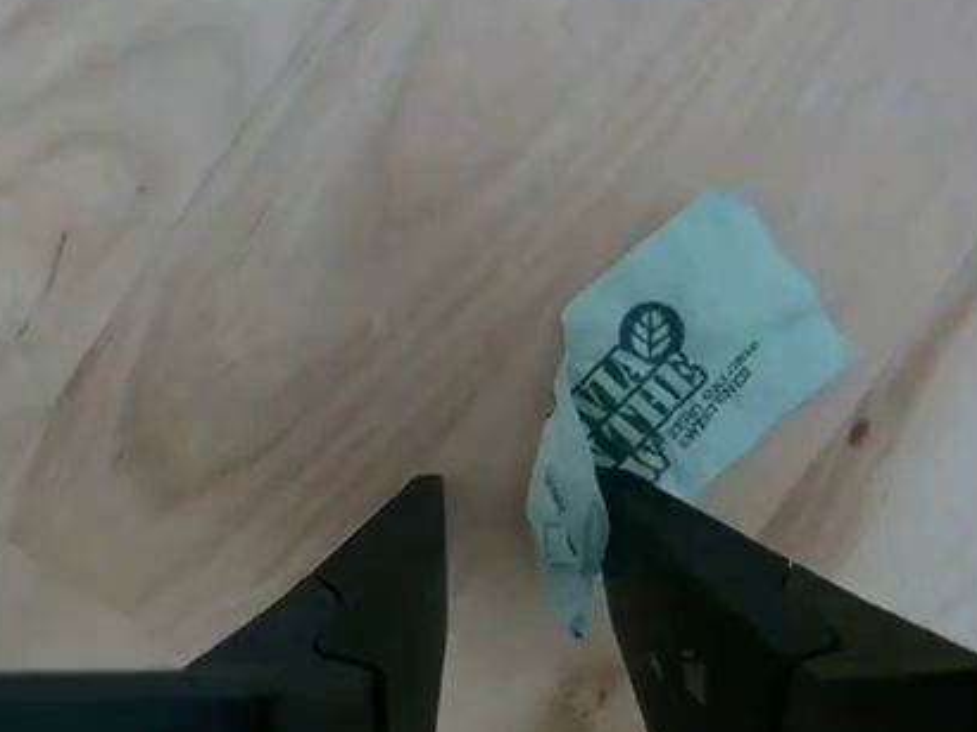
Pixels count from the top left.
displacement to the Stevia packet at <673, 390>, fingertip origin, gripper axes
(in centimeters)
right 2.2, up 1.5, forward 0.3
